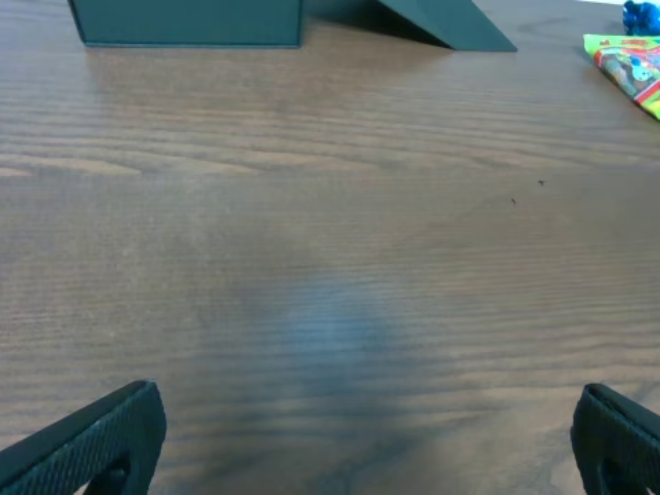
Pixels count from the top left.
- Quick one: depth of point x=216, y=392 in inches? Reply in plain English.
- Its depth is about 8 in.
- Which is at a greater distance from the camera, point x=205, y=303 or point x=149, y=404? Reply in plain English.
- Point x=205, y=303, I'd say.
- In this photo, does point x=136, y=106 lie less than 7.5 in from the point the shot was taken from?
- No
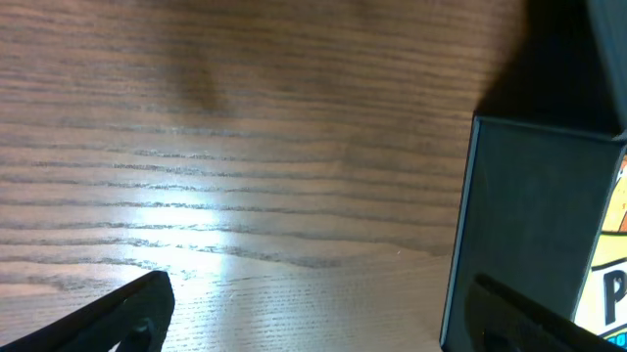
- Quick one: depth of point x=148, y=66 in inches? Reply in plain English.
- Its depth is about 6 in.
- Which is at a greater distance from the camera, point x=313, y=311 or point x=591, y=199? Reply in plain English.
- Point x=313, y=311, I'd say.
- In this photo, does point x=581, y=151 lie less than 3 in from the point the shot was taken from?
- No
